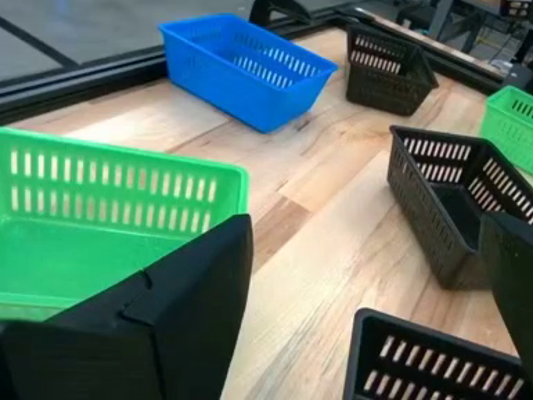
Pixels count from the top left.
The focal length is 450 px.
the blue basket @ (252, 80) distance from lens (inches):
16.0
gap fingertips the green basket @ (39, 213) (inches):
9.8
the black basket @ (411, 363) offset above or below gripper aim (wrist camera) (inches):
4.8 down
lateral gap to the blue basket @ (252, 80) (inches):
3.0 left
lateral gap to the black basket @ (411, 363) (inches):
1.3 right
